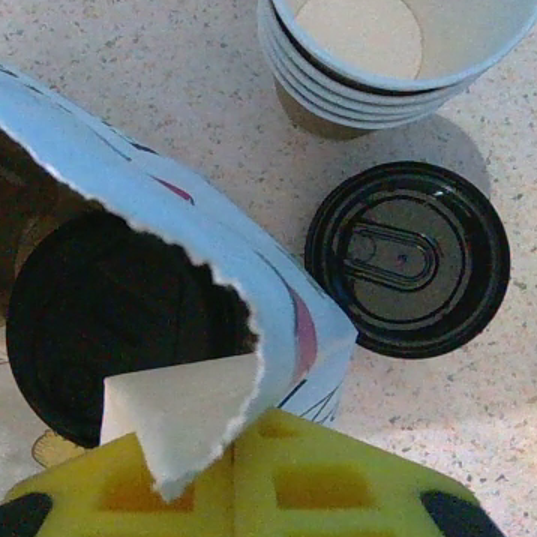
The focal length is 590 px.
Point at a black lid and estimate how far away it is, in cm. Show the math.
Location: (407, 243)
Endpoints: (357, 176), (470, 339)
Size in the image = √((470 − 357)² + (339 − 176)²) = 198 px
Physical size ≈ 8.8 cm
Depth = focal length × physical size ÷ size in the image = 590 × 8.8 ÷ 198 = 26.2 cm
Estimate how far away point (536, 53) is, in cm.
31.8
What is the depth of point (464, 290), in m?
0.277
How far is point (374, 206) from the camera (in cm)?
28.3
